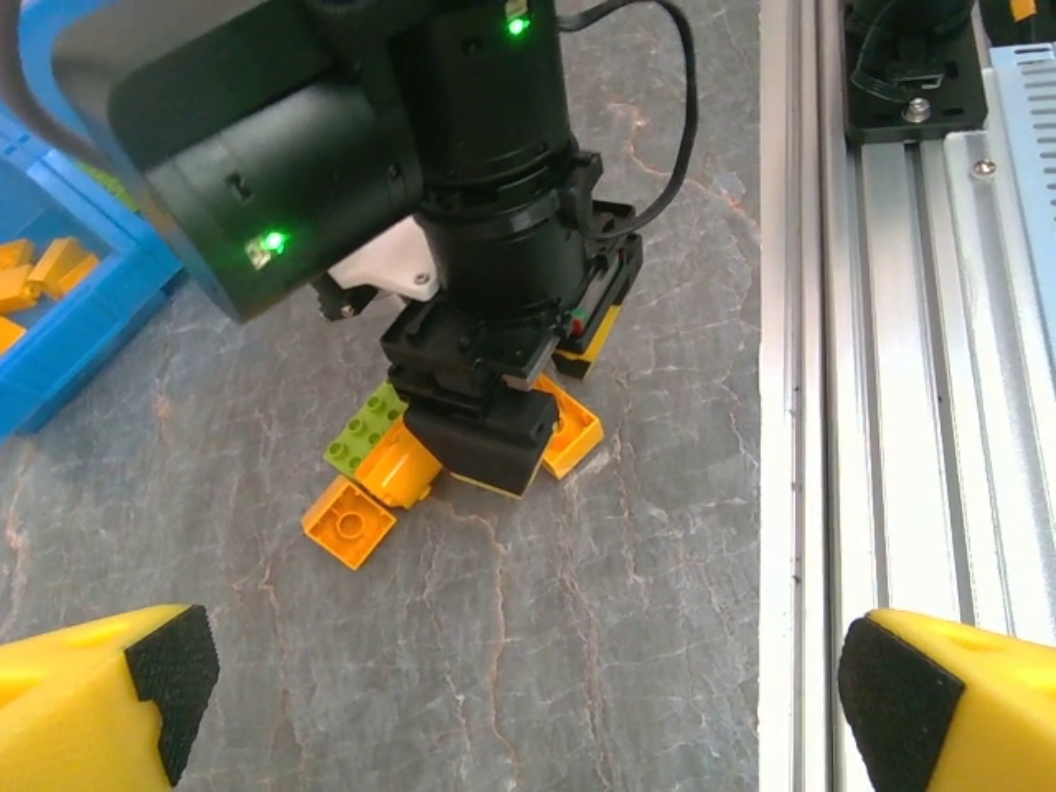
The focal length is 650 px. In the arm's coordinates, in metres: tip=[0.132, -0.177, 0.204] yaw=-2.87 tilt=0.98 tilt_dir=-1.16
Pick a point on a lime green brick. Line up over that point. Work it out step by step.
Lime green brick: at (383, 408)
Going straight down, the gripper lands at: (637, 719)
Gap right in the picture ≈ -0.123 m
Gap up in the picture ≈ 0.154 m
Picture right, in the arm's axes = (cos(yaw), sin(yaw)) = (cos(-2.87), sin(-2.87)) = (-0.963, -0.268)
Picture up, in the arm's axes = (-sin(yaw), cos(yaw)) = (0.268, -0.963)
Move = gap right × picture right + gap up × picture up = -0.123 × (-0.963, -0.268) + 0.154 × (0.268, -0.963) = (0.160, -0.115) m
Goal = tip + move = (0.132, -0.177) + (0.160, -0.115) = (0.292, -0.292) m
Length of the move = √(0.160² + (-0.115)²) = 0.197 m
Lined up to begin with (within 0.02 m)? 0.197 ≥ 0.02, so no
